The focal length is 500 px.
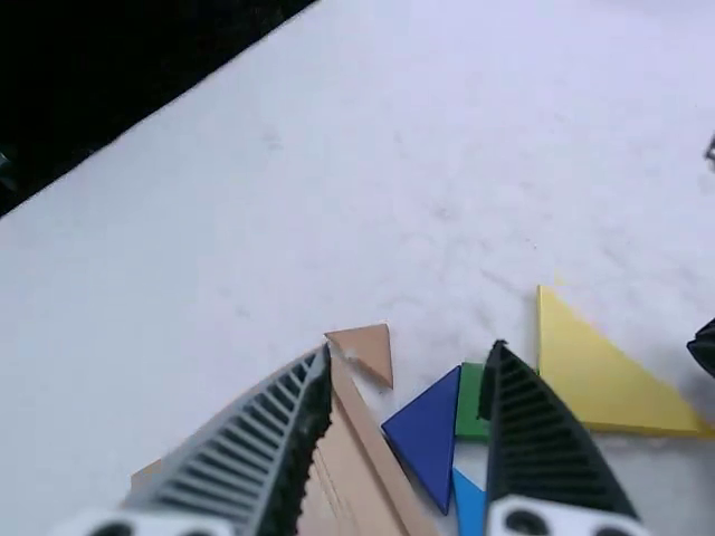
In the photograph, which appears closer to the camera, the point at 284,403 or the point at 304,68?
the point at 284,403

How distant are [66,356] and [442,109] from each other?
307 millimetres

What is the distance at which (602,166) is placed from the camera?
11.80 inches

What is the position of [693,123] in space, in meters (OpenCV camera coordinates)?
(0.199, -0.085, 0.299)

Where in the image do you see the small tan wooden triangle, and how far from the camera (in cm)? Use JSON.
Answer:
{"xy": [363, 351], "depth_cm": 27.5}

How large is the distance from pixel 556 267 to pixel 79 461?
28.0 centimetres

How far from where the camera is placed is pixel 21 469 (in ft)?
0.92

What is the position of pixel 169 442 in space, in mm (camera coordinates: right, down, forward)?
(-102, 95, 274)

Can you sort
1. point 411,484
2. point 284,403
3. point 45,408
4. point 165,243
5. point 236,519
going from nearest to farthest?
point 236,519 → point 284,403 → point 411,484 → point 45,408 → point 165,243

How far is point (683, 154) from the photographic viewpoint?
0.29 metres

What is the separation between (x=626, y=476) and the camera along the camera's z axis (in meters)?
0.21

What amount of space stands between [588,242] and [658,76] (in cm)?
14.2

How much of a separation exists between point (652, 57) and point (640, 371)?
0.23m

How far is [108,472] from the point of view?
271 millimetres

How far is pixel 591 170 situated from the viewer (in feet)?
0.99

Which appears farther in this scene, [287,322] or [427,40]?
[427,40]

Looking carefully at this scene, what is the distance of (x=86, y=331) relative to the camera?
0.34 metres

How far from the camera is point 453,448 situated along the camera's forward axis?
0.766 ft
